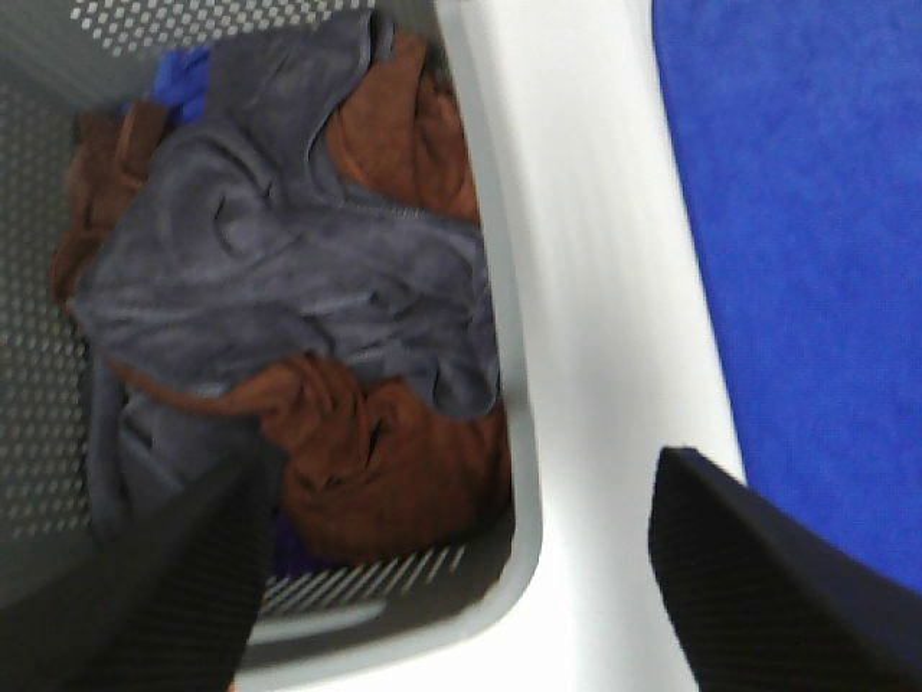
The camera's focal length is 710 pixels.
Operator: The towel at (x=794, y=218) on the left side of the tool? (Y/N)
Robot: N.
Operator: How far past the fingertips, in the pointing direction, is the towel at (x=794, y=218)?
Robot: Around 13.2 in.
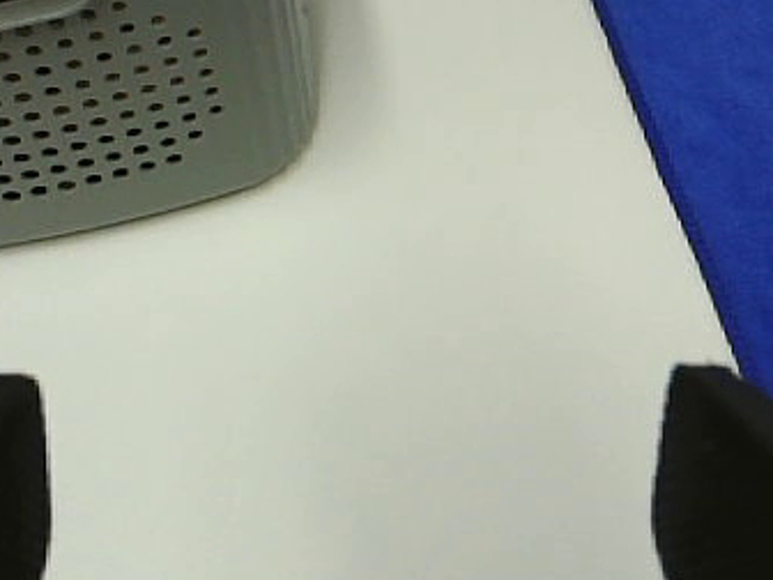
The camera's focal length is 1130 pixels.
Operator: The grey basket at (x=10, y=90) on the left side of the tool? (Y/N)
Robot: Y.
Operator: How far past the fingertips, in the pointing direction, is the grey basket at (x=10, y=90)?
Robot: Around 10.3 in.
